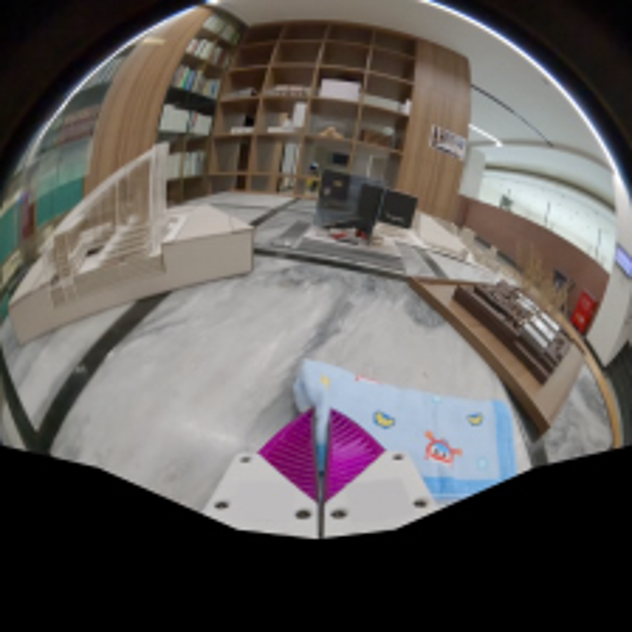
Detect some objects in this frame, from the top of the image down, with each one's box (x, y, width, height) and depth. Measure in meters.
white box: [293, 102, 15, 25], 1.937 m
black monitor: [316, 169, 71, 65], 0.738 m
black monitor: [378, 189, 40, 40], 0.597 m

